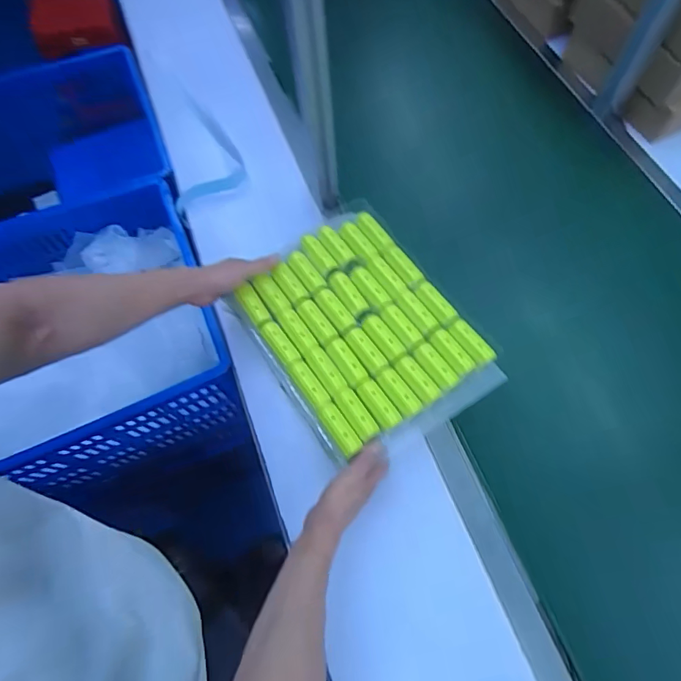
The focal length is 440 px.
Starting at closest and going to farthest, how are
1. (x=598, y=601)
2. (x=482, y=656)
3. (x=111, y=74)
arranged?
(x=482, y=656) < (x=598, y=601) < (x=111, y=74)

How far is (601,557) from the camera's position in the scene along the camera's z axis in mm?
859

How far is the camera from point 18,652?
25.7 centimetres

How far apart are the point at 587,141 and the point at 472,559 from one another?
114.6 cm

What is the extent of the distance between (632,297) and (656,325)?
79 mm

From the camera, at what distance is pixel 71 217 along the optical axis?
947 millimetres

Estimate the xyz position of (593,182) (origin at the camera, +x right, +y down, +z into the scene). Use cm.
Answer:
(66.5, -41.5, 111.7)

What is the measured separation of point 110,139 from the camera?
1.328m

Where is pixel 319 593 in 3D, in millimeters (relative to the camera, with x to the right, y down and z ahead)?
(-21, 262, 461)

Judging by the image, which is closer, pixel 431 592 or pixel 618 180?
pixel 431 592

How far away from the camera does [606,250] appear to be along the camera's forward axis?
103.0cm

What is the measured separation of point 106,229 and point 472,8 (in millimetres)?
1148

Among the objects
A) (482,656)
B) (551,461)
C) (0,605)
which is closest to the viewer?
(0,605)

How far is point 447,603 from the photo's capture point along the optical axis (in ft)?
2.177

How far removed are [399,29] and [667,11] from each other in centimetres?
85.8

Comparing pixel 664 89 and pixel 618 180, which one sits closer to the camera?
pixel 664 89

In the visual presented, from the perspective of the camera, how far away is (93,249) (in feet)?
3.137

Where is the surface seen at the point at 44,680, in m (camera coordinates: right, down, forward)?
(-0.163, 0.189, 0.257)

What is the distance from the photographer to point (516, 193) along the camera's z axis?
1.400m

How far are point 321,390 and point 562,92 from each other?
117.7cm

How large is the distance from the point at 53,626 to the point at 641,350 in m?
1.077

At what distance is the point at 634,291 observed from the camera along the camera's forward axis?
0.946 m

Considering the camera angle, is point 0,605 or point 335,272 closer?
point 0,605
